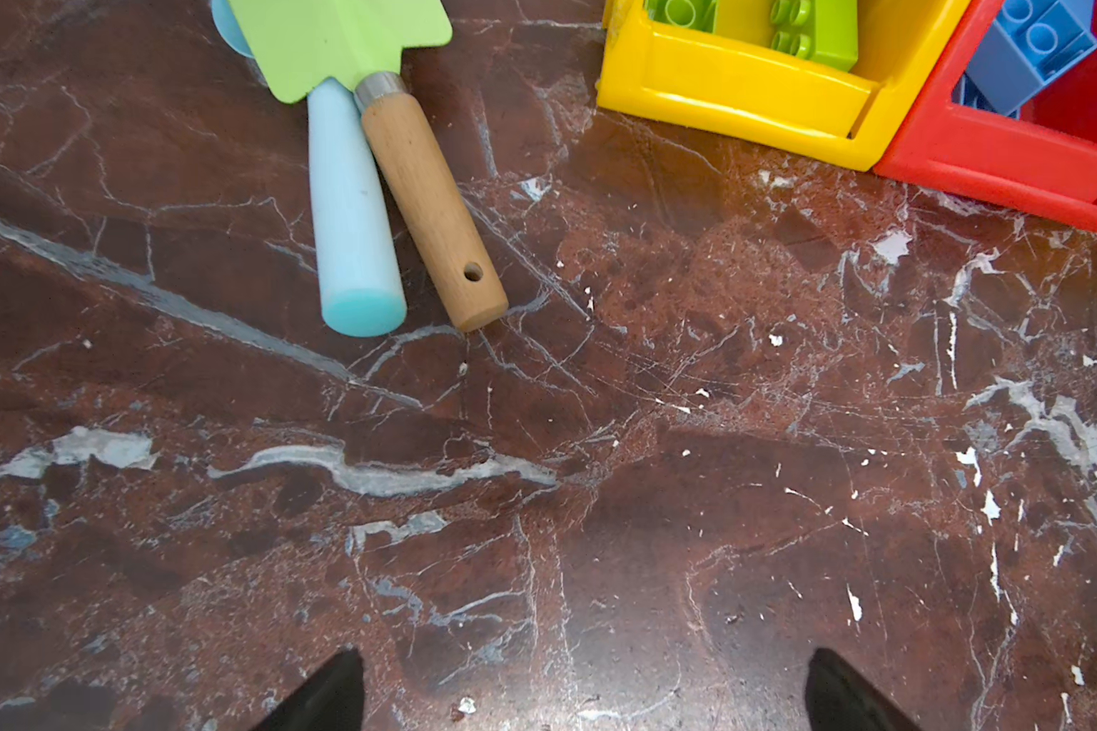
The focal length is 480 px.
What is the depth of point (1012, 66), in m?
0.20
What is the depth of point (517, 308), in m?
0.20
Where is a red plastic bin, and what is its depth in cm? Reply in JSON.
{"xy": [1073, 163], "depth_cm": 20.3}
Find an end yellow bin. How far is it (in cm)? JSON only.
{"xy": [688, 77], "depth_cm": 18.2}
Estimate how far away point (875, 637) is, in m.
0.21
